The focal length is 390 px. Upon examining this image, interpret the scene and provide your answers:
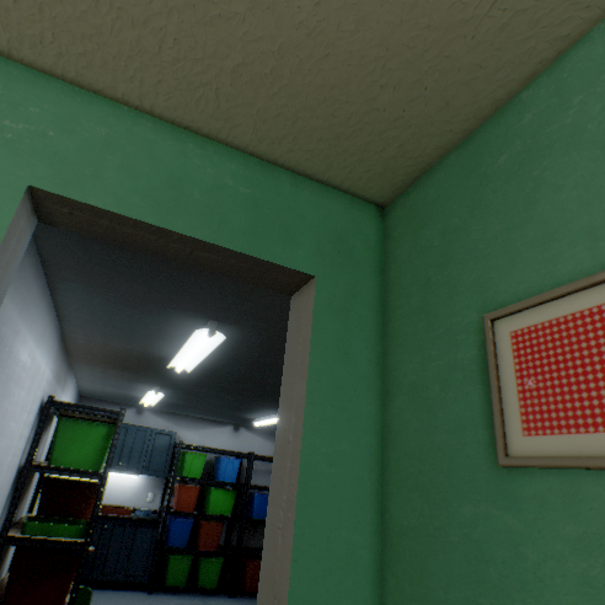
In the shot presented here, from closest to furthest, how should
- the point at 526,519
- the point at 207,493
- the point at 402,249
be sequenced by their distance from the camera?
the point at 526,519 → the point at 402,249 → the point at 207,493

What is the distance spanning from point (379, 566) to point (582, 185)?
1086 mm

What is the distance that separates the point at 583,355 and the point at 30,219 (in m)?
1.43

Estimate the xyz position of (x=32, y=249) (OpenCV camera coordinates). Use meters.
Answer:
(-1.24, -0.24, 1.70)

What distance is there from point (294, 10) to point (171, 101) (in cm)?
48

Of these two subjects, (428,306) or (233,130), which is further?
(233,130)

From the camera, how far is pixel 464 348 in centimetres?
107

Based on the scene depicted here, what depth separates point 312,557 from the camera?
1.04 metres

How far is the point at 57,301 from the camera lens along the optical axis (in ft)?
7.75

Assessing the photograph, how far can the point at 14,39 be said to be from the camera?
42.1 inches

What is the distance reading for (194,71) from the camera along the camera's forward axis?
1.14m

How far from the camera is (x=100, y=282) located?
2.04m

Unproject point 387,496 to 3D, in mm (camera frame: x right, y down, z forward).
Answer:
(243, 567, 1172)

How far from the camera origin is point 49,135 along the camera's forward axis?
1.10 metres

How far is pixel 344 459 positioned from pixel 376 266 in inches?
27.7

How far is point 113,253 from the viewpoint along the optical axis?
1747 mm

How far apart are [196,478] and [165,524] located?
2.37ft

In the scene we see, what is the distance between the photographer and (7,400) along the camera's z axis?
1.96 m

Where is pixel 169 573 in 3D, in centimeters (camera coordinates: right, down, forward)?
(-190, 382, 533)

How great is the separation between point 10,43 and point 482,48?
131 centimetres

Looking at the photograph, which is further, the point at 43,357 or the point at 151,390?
the point at 151,390

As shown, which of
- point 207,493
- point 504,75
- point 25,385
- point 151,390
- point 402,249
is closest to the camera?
point 504,75

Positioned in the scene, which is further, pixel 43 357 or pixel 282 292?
pixel 43 357
